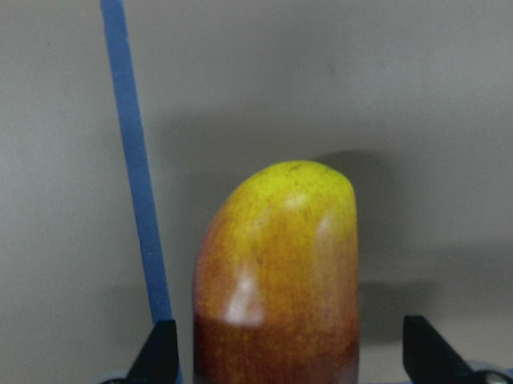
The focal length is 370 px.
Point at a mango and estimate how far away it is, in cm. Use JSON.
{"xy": [277, 280], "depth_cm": 11.7}
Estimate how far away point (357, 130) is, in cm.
16.4
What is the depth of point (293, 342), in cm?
11.8
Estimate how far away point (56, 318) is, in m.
0.18
